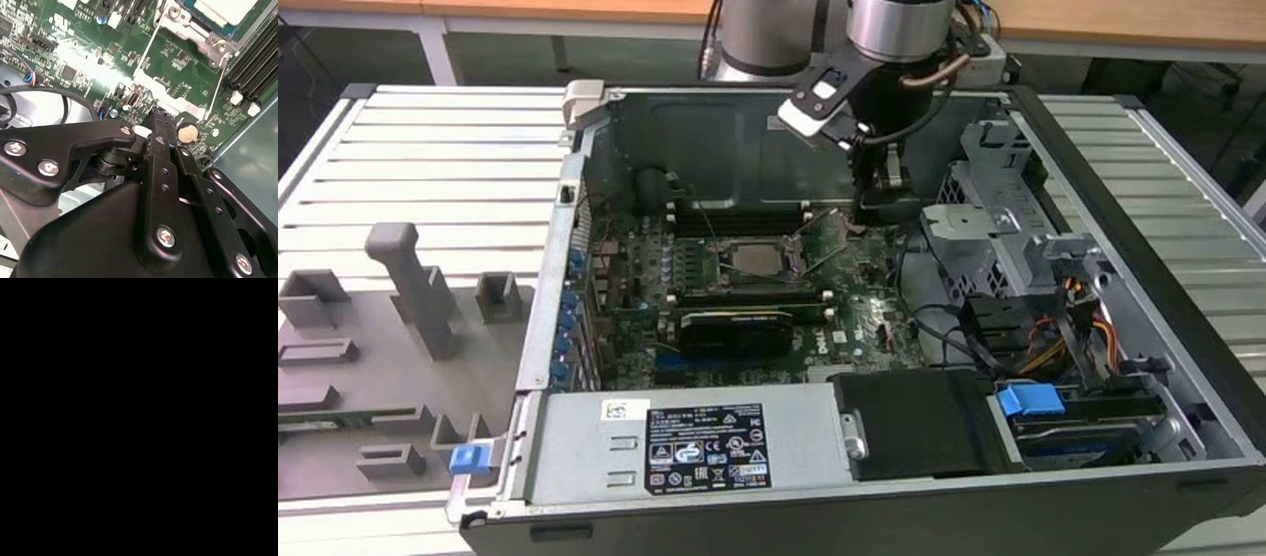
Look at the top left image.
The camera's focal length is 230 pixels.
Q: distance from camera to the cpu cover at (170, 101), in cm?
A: 21.1 centimeters
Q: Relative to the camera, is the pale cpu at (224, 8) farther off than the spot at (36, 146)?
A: yes
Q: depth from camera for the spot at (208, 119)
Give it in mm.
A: 220 millimeters
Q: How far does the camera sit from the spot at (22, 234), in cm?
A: 6.1 centimeters
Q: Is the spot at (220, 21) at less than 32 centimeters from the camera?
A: yes
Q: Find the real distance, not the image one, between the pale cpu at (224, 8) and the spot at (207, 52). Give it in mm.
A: 32 millimeters
